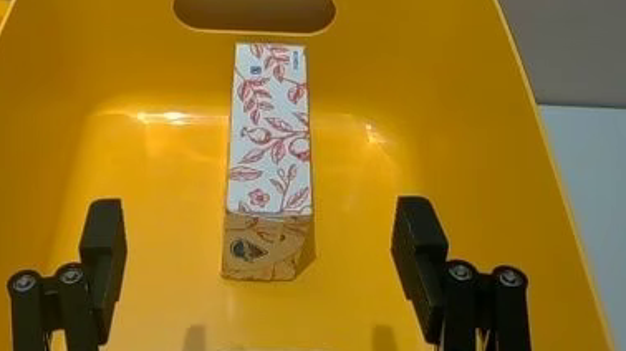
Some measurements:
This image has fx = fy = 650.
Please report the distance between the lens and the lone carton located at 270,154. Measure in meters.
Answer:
0.283
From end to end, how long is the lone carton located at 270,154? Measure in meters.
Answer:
0.115
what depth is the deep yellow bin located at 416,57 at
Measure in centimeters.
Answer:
33.1
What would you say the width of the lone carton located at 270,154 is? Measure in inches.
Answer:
1.4
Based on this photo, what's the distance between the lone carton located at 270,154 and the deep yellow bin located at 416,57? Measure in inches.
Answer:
4.0
